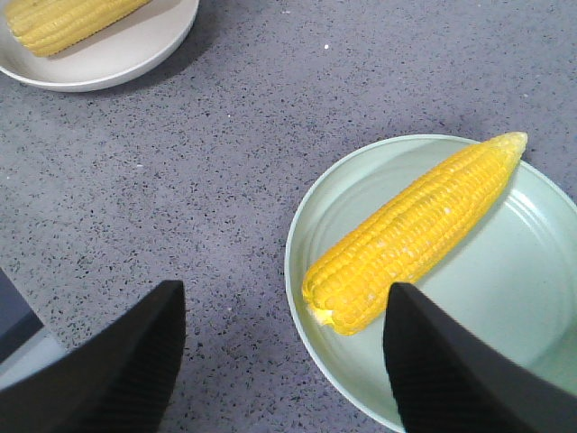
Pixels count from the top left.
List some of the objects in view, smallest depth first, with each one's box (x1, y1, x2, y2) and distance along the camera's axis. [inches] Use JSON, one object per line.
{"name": "yellow corn cob", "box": [302, 133, 527, 335], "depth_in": 9.7}
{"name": "white plate", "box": [285, 135, 577, 432], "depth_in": 11.4}
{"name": "yellow corn cob", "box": [4, 0, 150, 57], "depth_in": 14.5}
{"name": "white plate", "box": [0, 0, 199, 92], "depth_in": 15.6}

